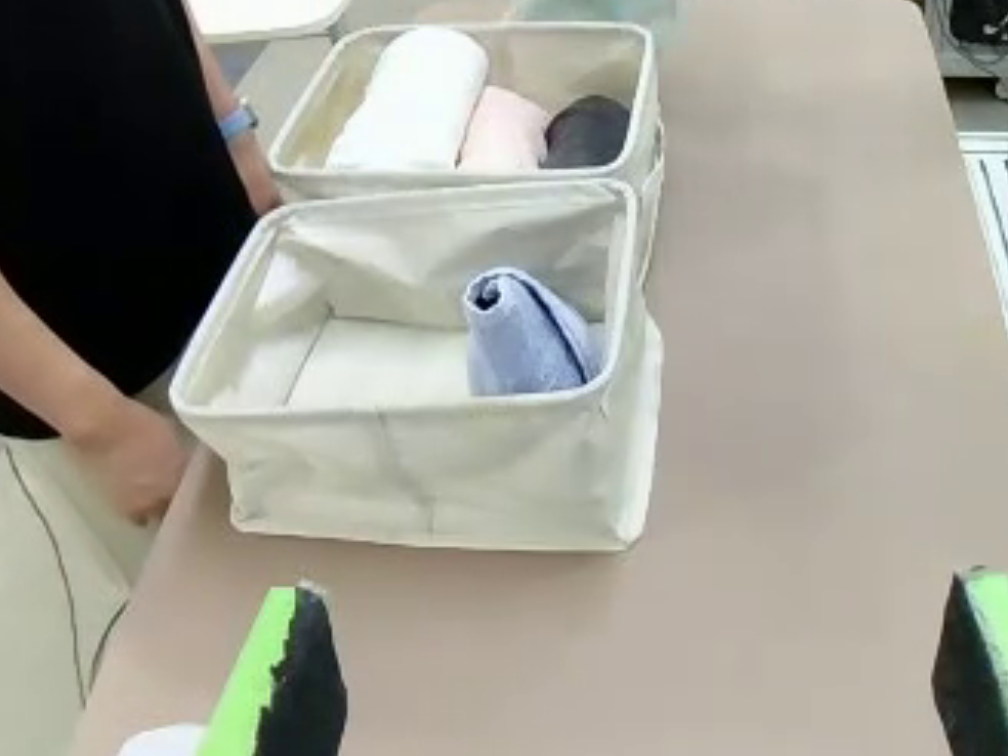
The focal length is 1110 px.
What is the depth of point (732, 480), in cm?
72.4
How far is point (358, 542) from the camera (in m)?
0.702
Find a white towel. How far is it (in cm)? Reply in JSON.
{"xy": [407, 127], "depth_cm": 83.5}
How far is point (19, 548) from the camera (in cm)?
182.4
